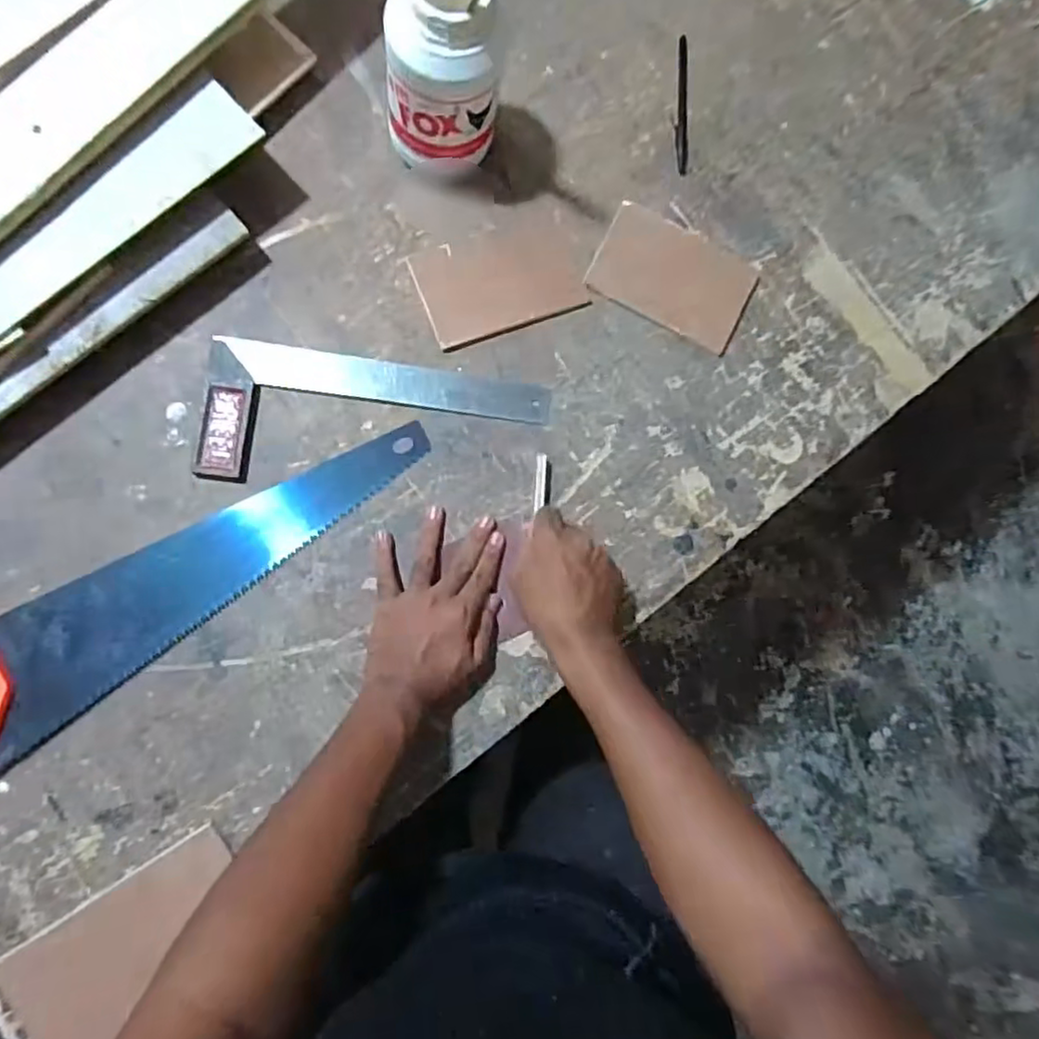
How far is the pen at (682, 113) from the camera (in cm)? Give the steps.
Opposite edges: (681, 35), (680, 175)
Actual span across the view ≈ 14.1 cm
Apparent span = √((681 - 680)² + (175 - 35)²) = 140 px
Focal length ≈ 650 px
Distance = focal length · actual span / apparent span = 650 · 14.1 / 140 = 65.5 cm
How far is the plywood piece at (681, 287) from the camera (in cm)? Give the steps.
Opposite edges: (602, 239), (743, 312)
Actual span across the view ≈ 15.3 cm
Apparent span = √((743 - 602)² + (312 - 239)²) = 159 px
Distance = focal length · actual span / apparent span = 650 · 15.3 / 159 = 62.5 cm
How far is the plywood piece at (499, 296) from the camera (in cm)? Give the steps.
Opposite edges: (422, 304), (585, 249)
Actual span across the view ≈ 16.3 cm
Apparent span = √((585 - 422)² + (304 - 249)²) = 172 px
Distance = focal length · actual span / apparent span = 650 · 16.3 / 172 = 61.6 cm
